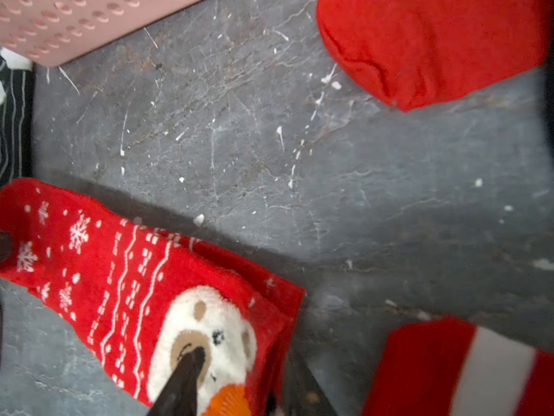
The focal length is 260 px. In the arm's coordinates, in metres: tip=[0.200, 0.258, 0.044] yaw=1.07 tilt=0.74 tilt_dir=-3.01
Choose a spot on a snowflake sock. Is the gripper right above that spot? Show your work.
Snowflake sock: pixel (425, 38)
Spot straight below the gripper: (246, 364)
Offset right in the picture ≈ 0.062 m
Offset up in the picture ≈ 0.113 m
Picture right, in the arm's axes = (cos(yaw), sin(yaw)) = (cos(1.07), sin(1.07)) = (0.480, 0.877)
Picture up, in the arm's axes = (-sin(yaw), cos(yaw)) = (-0.877, 0.480)
Move = offset right · picture right + offset up · picture up = 0.062 · (0.480, 0.877) + 0.113 · (-0.877, 0.480) = (-0.069, 0.109) m
New position = tip + move = (0.200, 0.258) + (-0.069, 0.109) = (0.131, 0.367) m
Length of the move = √((-0.069)² + 0.109²) = 0.129 m
Lined up (within 0.02 m)? 0.129 ≥ 0.02, so no
